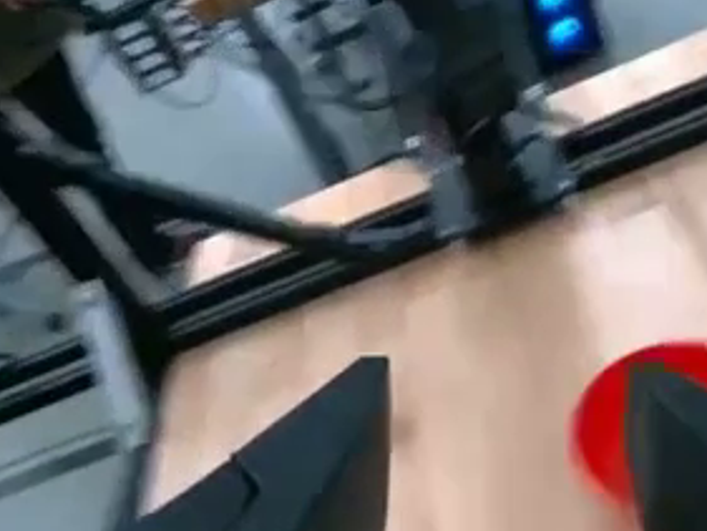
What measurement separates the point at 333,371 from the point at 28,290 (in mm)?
2323

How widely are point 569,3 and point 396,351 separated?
221.5cm

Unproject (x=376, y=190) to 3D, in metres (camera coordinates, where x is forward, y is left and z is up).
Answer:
(0.860, -0.026, 0.079)

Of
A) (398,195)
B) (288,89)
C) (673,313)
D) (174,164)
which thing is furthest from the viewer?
(174,164)

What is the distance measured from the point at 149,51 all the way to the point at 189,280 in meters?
1.29

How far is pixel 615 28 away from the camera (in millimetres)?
2701

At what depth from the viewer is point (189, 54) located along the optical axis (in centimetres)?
199.2

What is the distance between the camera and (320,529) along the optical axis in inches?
2.68

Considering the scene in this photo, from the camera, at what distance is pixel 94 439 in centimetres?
73.8

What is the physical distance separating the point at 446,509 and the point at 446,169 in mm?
317

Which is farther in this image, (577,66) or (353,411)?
(577,66)

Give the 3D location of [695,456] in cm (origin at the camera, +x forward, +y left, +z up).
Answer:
(7.9, -3.5, -1.9)

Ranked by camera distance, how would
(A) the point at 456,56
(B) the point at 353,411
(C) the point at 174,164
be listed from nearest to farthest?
(B) the point at 353,411 < (A) the point at 456,56 < (C) the point at 174,164

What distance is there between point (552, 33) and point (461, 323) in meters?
2.19

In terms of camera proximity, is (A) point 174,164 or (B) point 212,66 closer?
(B) point 212,66

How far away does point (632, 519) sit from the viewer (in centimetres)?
45.8

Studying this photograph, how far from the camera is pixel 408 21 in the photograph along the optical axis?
0.63 meters

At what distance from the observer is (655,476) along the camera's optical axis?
9.0 cm

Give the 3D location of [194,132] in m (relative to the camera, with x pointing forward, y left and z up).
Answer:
(2.400, 0.445, 0.382)

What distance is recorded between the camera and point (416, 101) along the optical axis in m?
0.68

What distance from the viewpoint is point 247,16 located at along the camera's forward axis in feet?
6.22

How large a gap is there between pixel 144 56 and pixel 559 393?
168.3cm

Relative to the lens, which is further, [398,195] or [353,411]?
[398,195]
